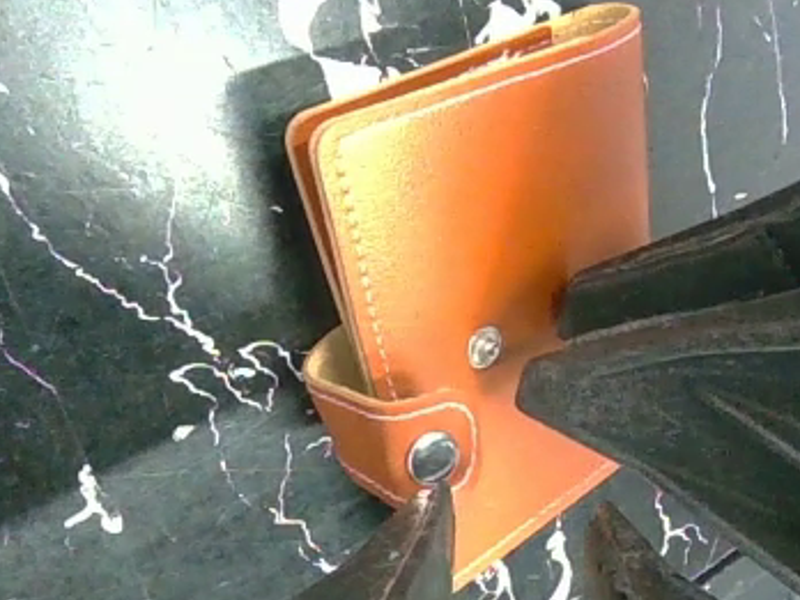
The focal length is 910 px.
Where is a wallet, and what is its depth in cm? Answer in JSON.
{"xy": [474, 180], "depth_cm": 15.8}
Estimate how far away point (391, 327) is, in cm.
15.9
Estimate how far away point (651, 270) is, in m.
0.17
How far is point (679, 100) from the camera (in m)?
0.21
